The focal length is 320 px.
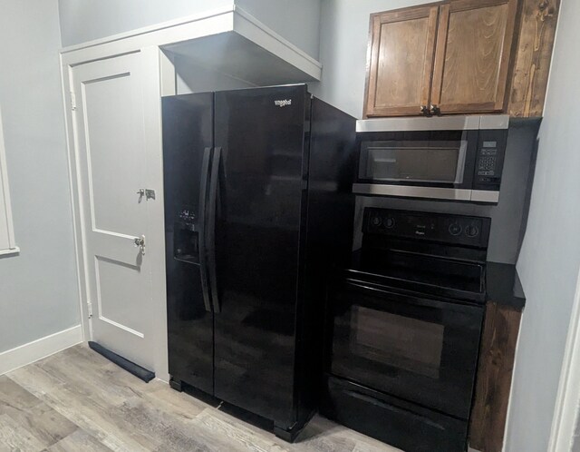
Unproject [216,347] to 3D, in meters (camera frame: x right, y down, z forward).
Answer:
(-0.41, 0.68, 1.81)

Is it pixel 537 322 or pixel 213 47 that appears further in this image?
pixel 213 47

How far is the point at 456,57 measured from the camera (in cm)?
165

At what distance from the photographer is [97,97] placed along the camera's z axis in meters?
2.09

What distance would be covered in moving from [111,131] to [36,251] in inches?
39.4

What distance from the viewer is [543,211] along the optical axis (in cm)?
127

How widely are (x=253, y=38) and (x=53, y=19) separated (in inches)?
62.3

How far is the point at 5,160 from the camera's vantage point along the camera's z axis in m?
2.02

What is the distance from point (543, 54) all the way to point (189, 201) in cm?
184

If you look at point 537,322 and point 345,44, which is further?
point 345,44

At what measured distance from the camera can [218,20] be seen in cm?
148

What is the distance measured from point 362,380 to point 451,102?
1.51 meters

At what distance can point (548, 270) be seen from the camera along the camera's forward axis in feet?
3.37

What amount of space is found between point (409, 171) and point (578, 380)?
1250mm

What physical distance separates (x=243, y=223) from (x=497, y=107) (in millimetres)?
1356

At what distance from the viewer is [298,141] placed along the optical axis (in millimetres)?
1426

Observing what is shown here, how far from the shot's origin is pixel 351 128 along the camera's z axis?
1879 millimetres

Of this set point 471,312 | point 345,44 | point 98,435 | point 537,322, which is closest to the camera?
point 537,322

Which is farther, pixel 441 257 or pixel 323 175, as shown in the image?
pixel 441 257

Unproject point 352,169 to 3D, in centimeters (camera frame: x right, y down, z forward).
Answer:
(37, -34, 193)

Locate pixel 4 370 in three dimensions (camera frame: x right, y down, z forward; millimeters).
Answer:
(-1875, 951, 2135)

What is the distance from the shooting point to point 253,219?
1586mm

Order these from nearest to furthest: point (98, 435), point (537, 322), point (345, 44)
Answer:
1. point (537, 322)
2. point (98, 435)
3. point (345, 44)
